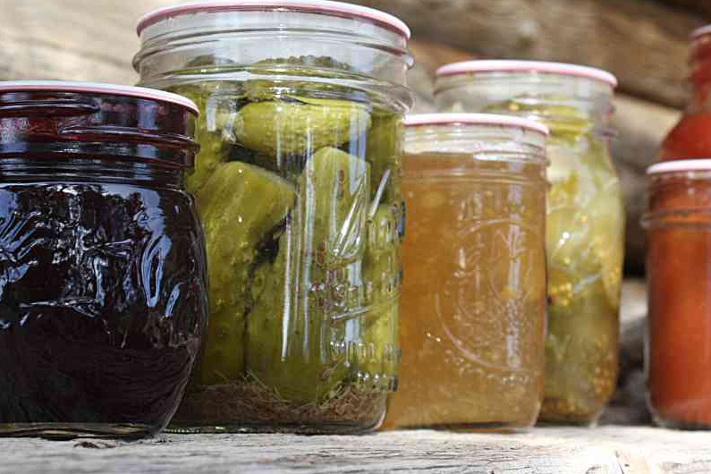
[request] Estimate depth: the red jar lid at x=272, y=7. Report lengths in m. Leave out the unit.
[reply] 0.569
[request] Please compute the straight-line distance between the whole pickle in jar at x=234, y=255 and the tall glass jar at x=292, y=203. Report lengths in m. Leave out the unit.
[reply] 0.023
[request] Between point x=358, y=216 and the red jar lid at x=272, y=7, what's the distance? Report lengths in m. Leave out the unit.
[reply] 0.070
